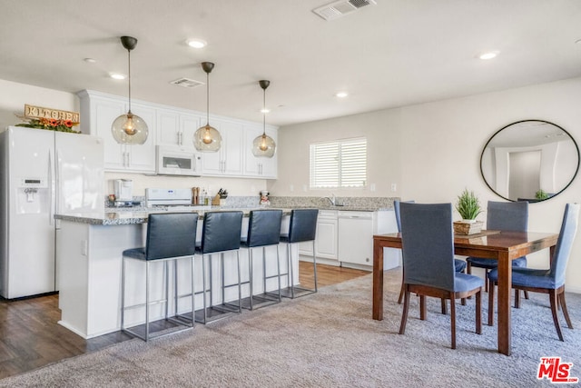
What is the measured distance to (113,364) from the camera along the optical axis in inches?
92.0

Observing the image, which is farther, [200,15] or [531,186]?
[531,186]

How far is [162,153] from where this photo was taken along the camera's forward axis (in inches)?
213

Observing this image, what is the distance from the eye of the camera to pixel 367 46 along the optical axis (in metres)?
3.30

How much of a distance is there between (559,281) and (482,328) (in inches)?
25.2

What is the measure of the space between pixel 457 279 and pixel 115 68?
362 centimetres

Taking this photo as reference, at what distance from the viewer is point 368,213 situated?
5281 mm

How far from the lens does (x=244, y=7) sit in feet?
8.64

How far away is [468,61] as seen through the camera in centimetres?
361

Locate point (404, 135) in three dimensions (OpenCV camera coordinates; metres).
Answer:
(1.61, -0.82, 5.49)

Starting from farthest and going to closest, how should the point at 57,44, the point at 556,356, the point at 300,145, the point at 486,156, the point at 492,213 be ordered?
the point at 300,145
the point at 486,156
the point at 492,213
the point at 57,44
the point at 556,356

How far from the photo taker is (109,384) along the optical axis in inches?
82.7

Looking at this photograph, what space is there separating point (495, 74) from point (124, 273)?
397cm

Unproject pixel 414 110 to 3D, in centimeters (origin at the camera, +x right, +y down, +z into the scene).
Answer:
(172, -116, 538)

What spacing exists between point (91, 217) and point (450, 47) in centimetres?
314

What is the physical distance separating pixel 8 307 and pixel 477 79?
5183mm

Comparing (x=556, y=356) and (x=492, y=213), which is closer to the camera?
(x=556, y=356)

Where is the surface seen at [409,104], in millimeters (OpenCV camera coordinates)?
(1633, -1229, 5312)

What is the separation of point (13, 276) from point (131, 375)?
2432 millimetres

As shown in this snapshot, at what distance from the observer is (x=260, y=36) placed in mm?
3109

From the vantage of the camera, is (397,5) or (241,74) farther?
(241,74)

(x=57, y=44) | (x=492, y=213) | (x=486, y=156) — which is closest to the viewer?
(x=57, y=44)

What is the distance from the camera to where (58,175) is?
4.07 metres
